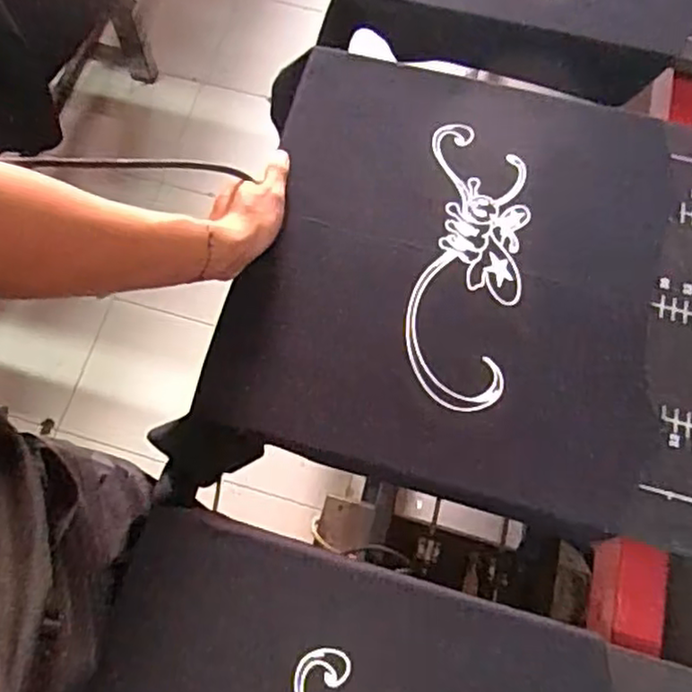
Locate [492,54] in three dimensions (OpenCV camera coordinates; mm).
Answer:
(171, -344, 789)

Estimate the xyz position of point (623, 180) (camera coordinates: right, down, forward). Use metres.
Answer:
(0.264, -0.160, 0.660)

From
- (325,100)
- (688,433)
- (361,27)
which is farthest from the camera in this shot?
(361,27)

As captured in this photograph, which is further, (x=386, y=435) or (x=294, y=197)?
(x=294, y=197)

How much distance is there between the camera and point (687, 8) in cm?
73.8

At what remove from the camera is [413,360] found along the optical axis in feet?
1.932

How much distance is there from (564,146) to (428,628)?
45.1 cm

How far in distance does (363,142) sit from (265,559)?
1.310ft

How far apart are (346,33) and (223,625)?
0.672 metres

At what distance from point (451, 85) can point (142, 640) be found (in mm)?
586

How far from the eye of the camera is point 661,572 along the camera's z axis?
0.576 metres

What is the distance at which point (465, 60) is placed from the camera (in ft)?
2.627

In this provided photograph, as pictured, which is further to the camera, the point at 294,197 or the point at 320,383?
the point at 294,197

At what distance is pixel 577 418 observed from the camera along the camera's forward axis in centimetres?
58.8

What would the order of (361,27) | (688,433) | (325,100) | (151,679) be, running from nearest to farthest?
(151,679) → (688,433) → (325,100) → (361,27)

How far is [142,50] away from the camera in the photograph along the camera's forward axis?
1.684 m

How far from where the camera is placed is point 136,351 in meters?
1.579

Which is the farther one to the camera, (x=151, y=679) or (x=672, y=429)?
(x=672, y=429)

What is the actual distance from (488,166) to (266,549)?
40.4 centimetres

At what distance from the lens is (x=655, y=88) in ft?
2.459

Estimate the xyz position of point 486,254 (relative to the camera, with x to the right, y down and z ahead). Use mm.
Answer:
(127, -86, 626)

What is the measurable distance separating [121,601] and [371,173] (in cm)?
43.4

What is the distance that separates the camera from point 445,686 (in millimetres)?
521
